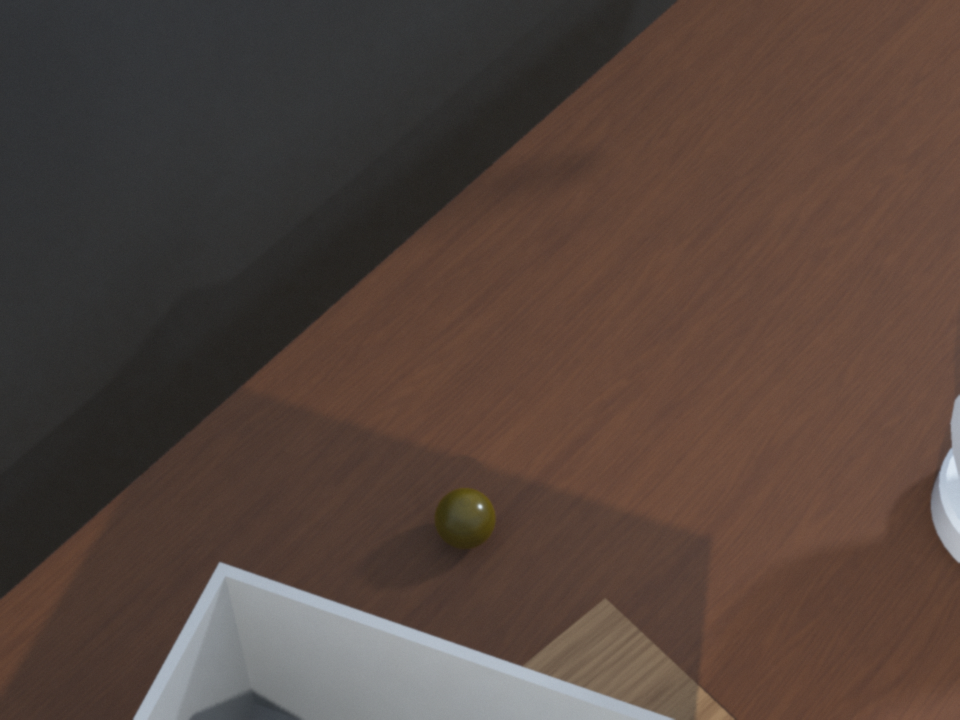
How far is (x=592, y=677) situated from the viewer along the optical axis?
1.13m

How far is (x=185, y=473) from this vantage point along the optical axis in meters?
1.23

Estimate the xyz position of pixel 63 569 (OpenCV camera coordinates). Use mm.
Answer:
(-292, 147, 1178)

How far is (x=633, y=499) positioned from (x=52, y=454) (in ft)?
1.76

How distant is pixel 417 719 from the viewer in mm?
1033

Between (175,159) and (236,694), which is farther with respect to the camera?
(175,159)

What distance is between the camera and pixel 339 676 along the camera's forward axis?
1026 mm

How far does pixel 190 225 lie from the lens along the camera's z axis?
1437 mm

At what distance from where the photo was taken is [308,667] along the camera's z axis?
1.03 meters

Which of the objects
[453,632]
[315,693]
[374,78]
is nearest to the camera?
[315,693]

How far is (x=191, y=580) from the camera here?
3.848 ft

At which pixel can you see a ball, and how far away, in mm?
(465, 518), 1158 mm

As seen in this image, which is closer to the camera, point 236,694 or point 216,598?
point 216,598

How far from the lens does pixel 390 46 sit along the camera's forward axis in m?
1.54

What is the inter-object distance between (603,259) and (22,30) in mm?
481

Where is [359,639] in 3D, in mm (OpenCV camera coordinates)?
(-70, 162, 976)

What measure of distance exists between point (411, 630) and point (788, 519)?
36.2 centimetres

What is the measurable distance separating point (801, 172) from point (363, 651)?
25.02 inches
